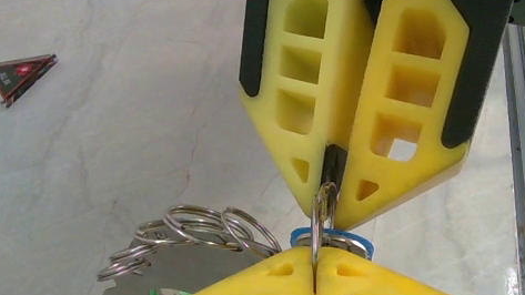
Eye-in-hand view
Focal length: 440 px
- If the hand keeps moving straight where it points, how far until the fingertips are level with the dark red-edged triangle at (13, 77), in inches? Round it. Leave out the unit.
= 12
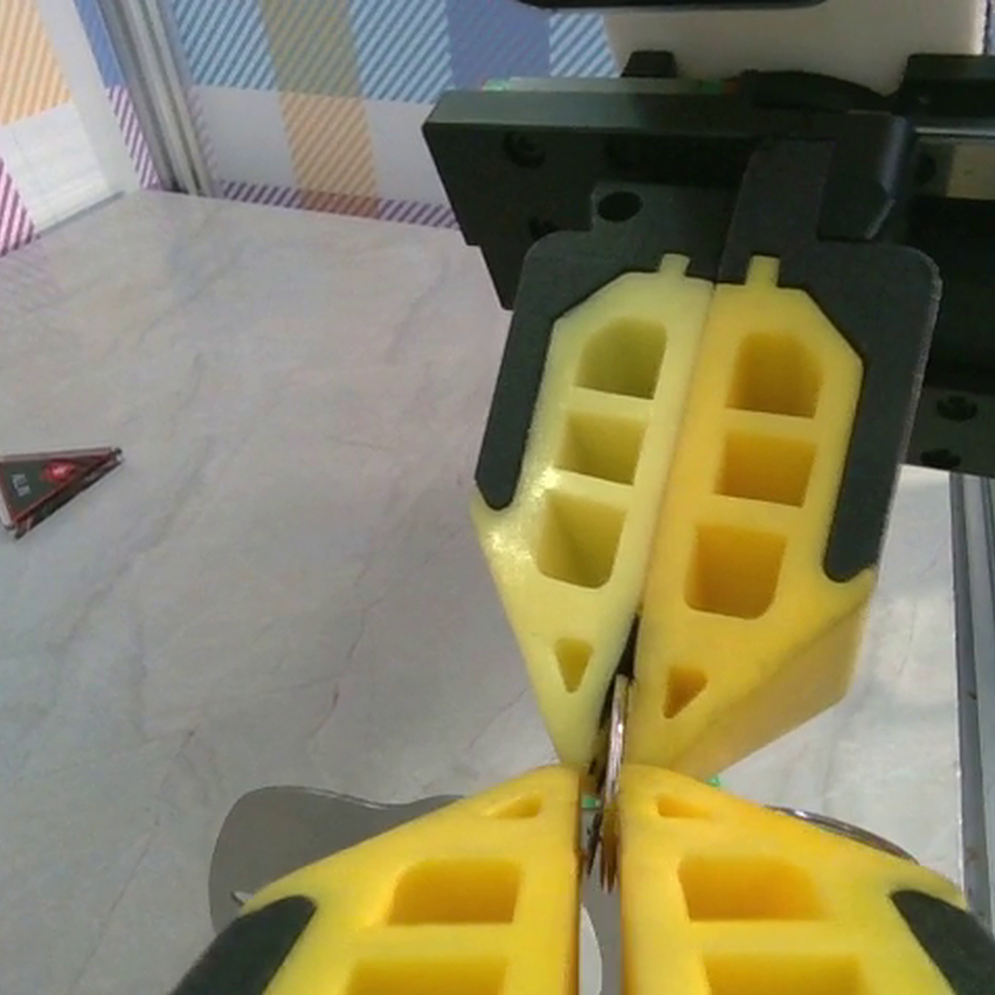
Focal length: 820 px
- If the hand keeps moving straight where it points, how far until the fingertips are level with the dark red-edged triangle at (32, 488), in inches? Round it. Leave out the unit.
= 12
